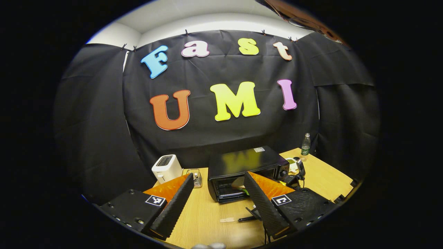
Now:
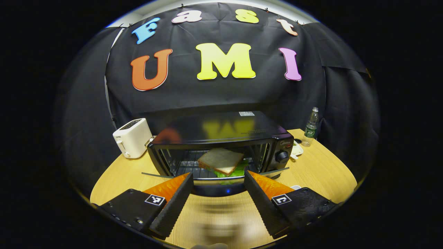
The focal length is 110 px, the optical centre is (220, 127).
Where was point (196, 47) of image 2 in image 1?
[210, 88]
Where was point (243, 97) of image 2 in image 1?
[252, 130]
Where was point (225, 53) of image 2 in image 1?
[235, 94]
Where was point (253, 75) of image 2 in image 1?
[258, 112]
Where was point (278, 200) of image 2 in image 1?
on the gripper
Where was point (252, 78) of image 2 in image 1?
[258, 114]
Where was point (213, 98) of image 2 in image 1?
[229, 135]
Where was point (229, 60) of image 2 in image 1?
[239, 101]
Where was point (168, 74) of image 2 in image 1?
[190, 116]
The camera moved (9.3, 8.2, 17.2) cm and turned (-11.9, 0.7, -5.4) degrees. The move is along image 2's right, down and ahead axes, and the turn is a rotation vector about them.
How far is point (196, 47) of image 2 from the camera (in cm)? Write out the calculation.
Same point in image 1: (210, 88)
Lens distortion: too large to triangulate
Depth: about 44.9 cm
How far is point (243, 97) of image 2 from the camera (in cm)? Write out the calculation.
Same point in image 1: (252, 130)
Lens distortion: too large to triangulate
Depth: about 57.1 cm
